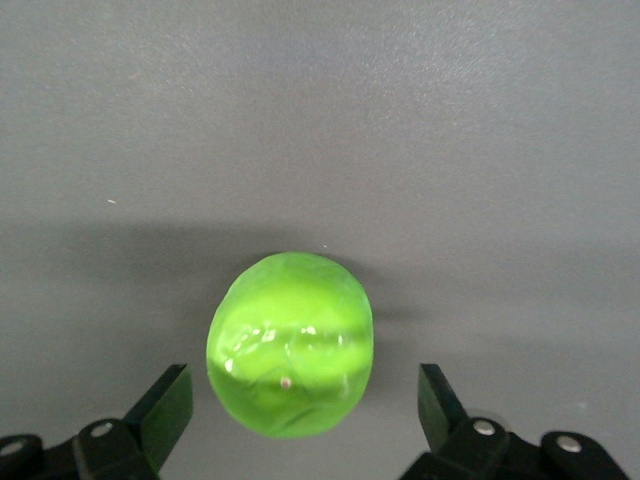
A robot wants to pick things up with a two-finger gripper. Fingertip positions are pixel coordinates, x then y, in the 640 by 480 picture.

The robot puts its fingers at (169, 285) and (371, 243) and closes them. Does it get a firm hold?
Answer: No

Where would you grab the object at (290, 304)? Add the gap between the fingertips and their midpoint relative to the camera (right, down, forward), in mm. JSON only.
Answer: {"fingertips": [[189, 322], [392, 351]], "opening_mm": 90, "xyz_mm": [-13, 42, 170]}

